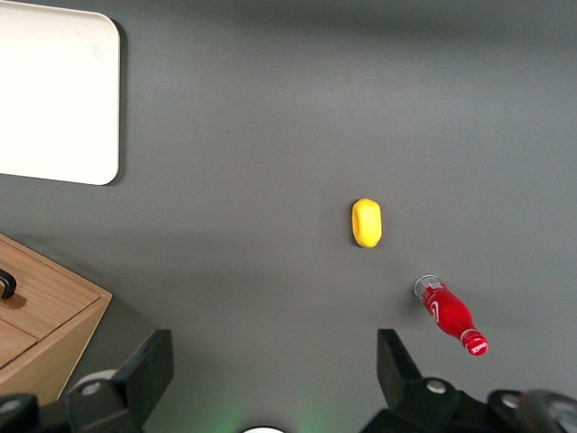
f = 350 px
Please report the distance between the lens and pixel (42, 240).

Pixel (42, 240) has a depth from the camera of 0.613 m.

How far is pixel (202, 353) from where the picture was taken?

The estimated depth of pixel (202, 353) from the camera is 0.658 m.

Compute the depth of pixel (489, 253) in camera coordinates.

Looking through the camera, pixel (489, 253) is about 0.612 m away.

